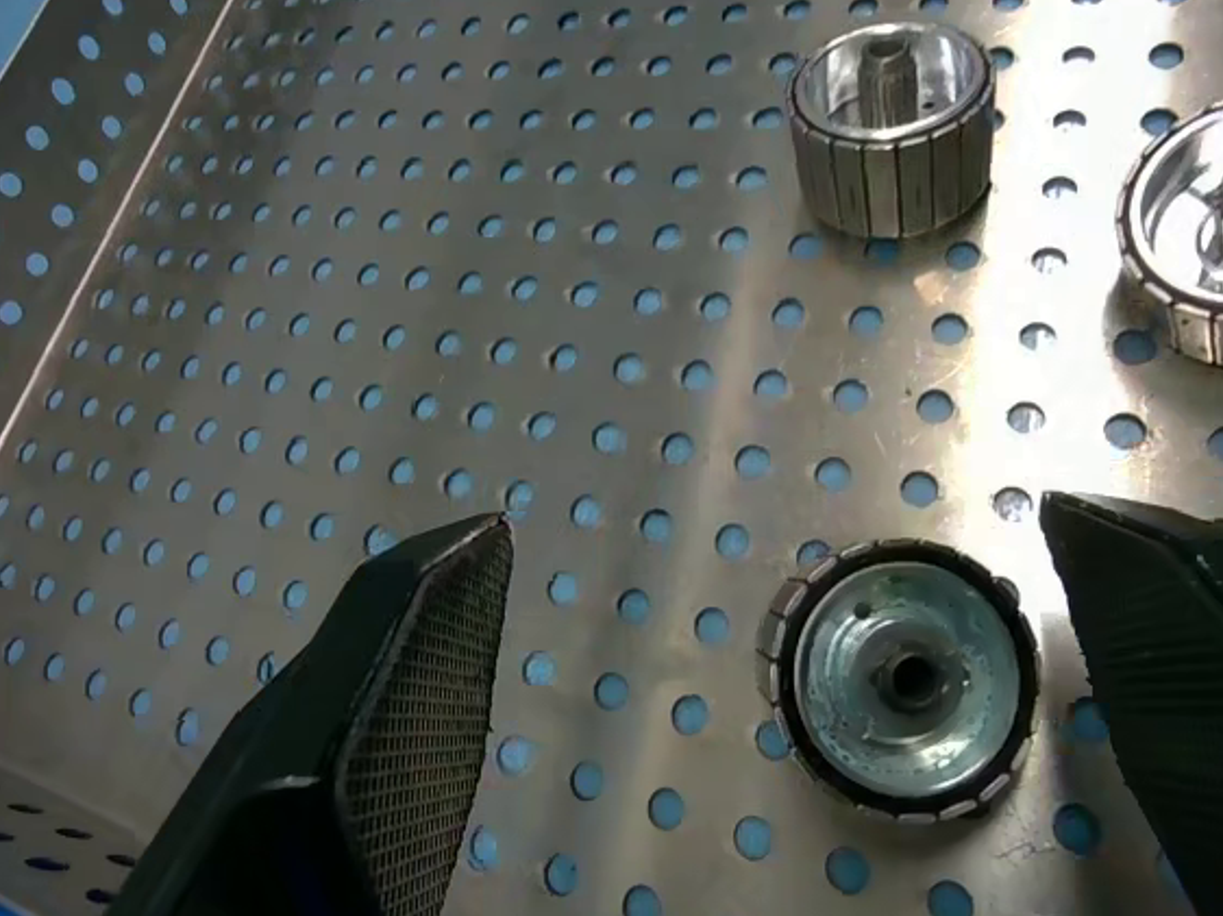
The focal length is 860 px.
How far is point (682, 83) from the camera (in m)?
0.210
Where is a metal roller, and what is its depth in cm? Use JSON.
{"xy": [893, 96], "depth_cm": 15.8}
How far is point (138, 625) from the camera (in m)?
0.202
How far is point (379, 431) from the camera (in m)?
0.199
